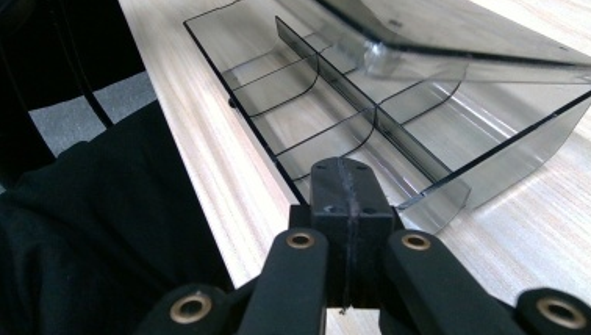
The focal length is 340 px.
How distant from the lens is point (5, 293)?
0.211 m

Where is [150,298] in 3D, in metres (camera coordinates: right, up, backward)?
(-0.115, -0.104, -0.275)

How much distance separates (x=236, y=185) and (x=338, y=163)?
0.097 m

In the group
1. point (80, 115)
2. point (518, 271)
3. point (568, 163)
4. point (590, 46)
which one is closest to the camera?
point (518, 271)

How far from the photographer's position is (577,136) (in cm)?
16.7

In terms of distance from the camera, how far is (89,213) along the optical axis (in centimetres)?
29.0

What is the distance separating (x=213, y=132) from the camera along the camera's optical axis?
0.215 meters

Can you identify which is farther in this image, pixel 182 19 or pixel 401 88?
pixel 182 19

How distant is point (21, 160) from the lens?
40.4 centimetres

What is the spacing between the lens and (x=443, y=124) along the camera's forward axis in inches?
7.34

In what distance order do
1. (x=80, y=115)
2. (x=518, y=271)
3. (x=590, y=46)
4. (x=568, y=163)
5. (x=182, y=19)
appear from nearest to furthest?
(x=518, y=271) < (x=568, y=163) < (x=590, y=46) < (x=182, y=19) < (x=80, y=115)

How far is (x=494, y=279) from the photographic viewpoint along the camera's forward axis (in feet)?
0.441

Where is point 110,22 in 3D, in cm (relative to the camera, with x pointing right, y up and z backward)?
(-51.4, 40.2, -94.3)

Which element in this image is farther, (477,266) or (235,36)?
(235,36)

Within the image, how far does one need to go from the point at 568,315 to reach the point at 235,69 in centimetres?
23.1

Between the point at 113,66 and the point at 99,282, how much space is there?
0.982 meters

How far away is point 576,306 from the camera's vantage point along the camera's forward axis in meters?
0.052

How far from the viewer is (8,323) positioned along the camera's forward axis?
0.656 ft

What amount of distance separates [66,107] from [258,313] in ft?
5.353

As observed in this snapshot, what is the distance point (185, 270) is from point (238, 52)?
18.3 cm

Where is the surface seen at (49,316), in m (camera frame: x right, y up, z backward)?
(-0.152, -0.092, -0.215)

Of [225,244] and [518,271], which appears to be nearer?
[518,271]

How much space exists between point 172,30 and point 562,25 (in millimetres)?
304
